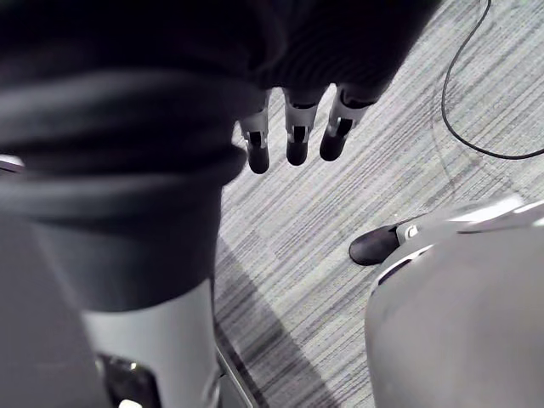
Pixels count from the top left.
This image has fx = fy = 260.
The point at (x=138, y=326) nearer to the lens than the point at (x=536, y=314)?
Yes

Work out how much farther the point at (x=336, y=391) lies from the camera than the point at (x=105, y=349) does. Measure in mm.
481 mm

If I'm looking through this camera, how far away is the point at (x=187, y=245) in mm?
64 mm

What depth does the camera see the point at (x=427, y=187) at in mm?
544 mm

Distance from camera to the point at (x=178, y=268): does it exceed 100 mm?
No

